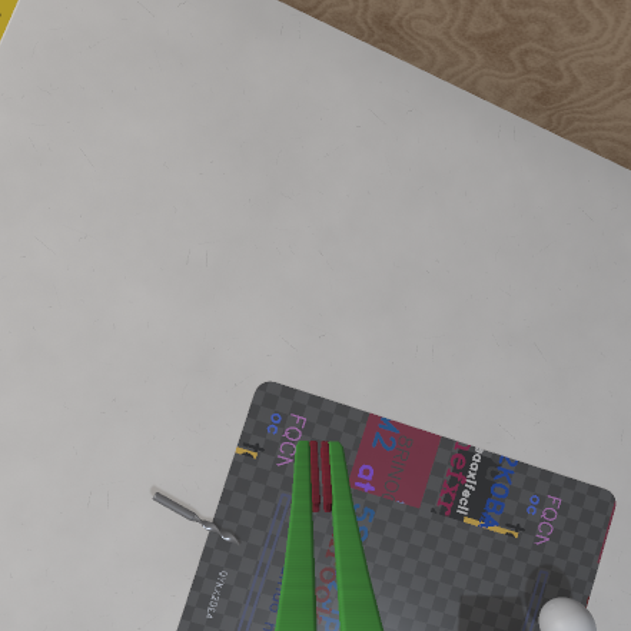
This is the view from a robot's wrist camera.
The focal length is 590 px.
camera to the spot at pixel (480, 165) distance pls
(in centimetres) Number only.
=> 44.6
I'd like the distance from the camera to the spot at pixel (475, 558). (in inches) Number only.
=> 16.9
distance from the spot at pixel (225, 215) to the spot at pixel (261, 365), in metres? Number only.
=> 0.106
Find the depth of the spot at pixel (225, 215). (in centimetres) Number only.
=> 40.6
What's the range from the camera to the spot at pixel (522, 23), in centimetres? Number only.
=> 36.1
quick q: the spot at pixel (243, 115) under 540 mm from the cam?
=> yes
